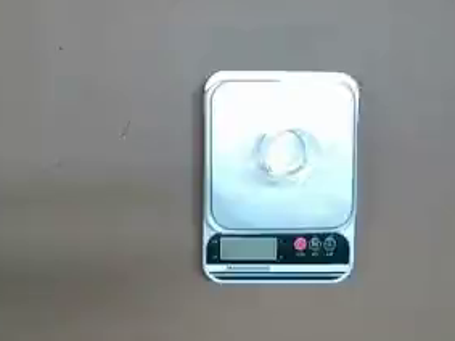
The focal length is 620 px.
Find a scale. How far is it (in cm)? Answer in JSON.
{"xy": [277, 248], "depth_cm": 59.8}
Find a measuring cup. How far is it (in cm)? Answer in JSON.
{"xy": [285, 153], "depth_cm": 57.9}
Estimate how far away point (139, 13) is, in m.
0.596
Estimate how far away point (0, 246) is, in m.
0.605
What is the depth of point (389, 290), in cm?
62.6
